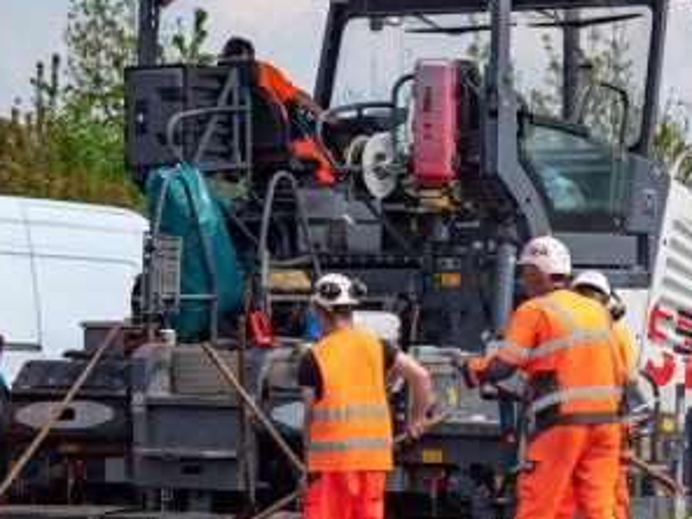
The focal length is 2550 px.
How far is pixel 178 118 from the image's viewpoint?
538 inches

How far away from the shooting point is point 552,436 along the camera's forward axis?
1146 centimetres

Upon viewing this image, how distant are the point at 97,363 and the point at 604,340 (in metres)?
3.19

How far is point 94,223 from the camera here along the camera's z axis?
19.7 metres

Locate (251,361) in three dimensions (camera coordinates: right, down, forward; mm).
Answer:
(-483, 519, 13059)

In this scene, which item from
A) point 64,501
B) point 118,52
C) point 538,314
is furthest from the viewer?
point 118,52

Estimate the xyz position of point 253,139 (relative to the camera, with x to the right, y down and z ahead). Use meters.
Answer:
(-0.49, -0.65, 13.75)

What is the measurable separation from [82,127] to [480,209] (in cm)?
1896

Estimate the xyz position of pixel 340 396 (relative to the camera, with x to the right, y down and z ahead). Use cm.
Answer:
(-3, 62, 1154)

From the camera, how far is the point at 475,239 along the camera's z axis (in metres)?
13.4

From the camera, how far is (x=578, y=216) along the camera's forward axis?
44.6ft

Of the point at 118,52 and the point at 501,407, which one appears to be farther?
the point at 118,52

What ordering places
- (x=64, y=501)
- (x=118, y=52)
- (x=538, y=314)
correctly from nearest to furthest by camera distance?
(x=538, y=314) → (x=64, y=501) → (x=118, y=52)

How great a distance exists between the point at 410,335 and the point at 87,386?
1.72 meters

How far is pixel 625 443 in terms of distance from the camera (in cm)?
1231

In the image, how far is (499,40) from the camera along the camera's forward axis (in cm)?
1319

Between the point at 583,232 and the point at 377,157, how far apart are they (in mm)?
1170

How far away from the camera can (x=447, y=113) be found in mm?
12762

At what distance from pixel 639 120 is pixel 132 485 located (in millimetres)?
3390

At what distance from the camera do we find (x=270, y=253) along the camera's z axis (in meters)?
13.7

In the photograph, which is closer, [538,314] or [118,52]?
[538,314]

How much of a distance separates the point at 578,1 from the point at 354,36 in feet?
4.50
